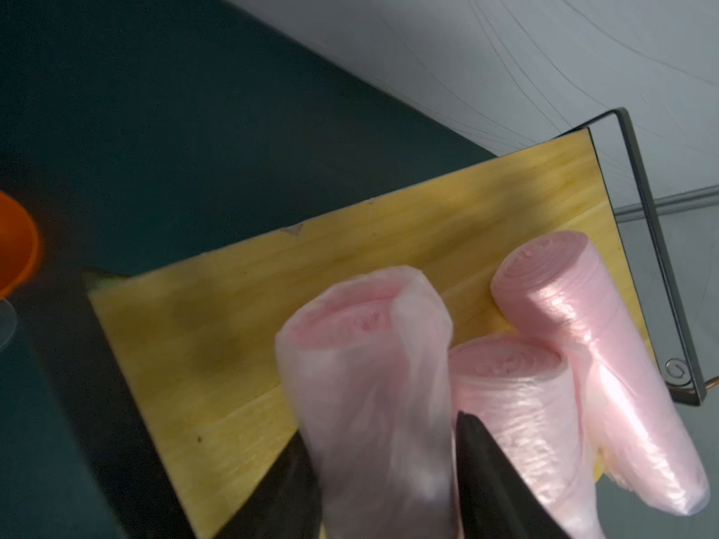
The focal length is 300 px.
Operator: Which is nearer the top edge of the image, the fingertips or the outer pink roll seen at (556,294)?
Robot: The outer pink roll seen at (556,294) is nearer the top of the image than the fingertips.
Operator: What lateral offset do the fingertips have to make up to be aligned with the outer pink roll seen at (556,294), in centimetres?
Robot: My estimate is 6.8 cm to the right.
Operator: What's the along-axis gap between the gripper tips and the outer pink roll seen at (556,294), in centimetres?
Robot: Something like 4.5 cm.
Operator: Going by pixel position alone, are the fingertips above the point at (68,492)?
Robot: Yes.
